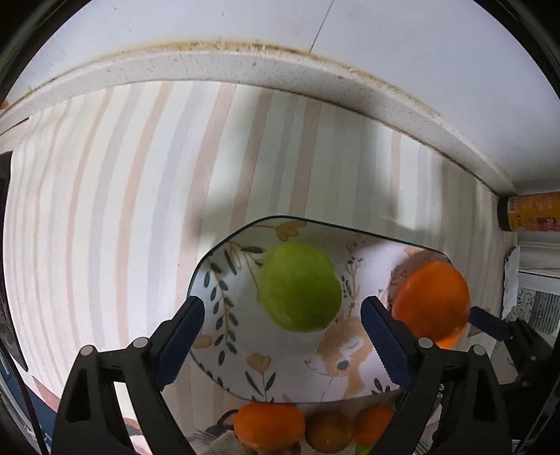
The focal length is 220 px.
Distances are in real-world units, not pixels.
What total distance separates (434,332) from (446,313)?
1.7 centimetres

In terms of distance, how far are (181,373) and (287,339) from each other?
0.362ft

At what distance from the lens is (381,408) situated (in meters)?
0.20

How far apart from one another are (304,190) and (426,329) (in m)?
0.15

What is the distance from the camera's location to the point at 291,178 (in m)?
0.17

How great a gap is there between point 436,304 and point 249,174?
0.591 feet

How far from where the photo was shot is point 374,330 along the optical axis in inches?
3.64

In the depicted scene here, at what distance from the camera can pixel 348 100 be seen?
0.542ft

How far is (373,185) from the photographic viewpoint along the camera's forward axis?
0.601ft

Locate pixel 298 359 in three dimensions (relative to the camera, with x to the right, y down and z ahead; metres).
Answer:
(0.015, 0.108, 0.168)

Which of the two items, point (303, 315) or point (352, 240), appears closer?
point (303, 315)

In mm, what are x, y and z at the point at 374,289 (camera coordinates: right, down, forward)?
(84, 47, 178)

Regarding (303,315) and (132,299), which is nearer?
(303,315)

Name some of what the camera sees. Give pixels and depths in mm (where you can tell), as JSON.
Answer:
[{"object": "striped cloth", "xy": [105, 210], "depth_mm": 144}, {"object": "green apple", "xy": [299, 287]}]

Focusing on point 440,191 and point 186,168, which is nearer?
point 186,168

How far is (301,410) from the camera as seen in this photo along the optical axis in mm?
179

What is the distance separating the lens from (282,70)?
13.8 centimetres

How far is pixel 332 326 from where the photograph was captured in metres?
0.17
